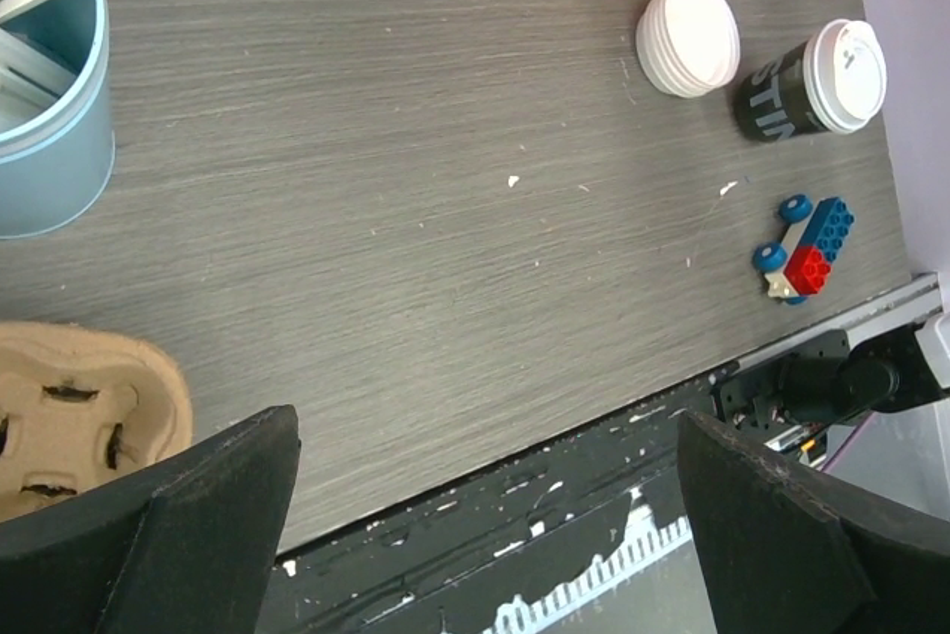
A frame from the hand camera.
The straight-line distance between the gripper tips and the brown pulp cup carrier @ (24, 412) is 0.257 meters.
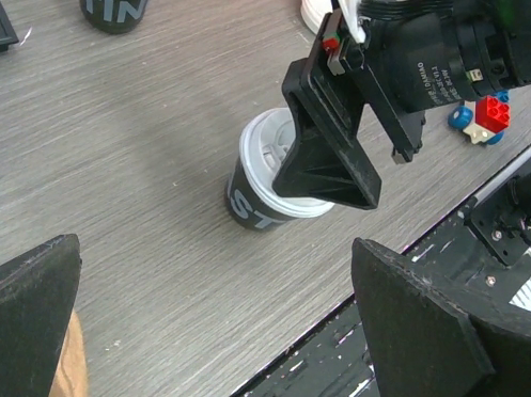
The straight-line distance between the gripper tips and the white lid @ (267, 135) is 0.212 meters.
